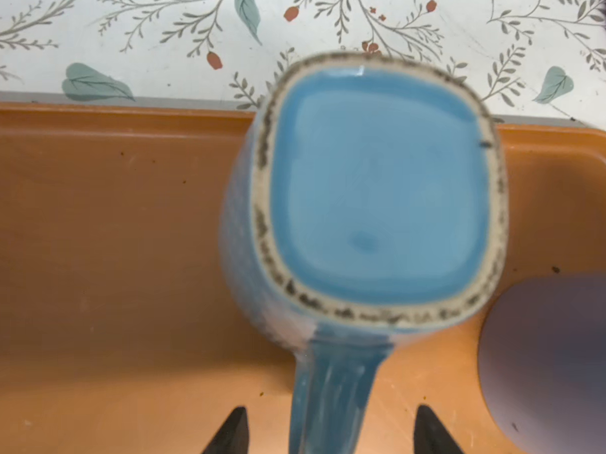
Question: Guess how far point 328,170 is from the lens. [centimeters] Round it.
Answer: 6

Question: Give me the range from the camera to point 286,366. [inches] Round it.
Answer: 6

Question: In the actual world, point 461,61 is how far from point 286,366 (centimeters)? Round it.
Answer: 19

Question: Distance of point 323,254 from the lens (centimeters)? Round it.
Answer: 6

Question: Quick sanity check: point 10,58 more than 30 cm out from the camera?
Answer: No

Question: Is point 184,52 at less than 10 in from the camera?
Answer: Yes

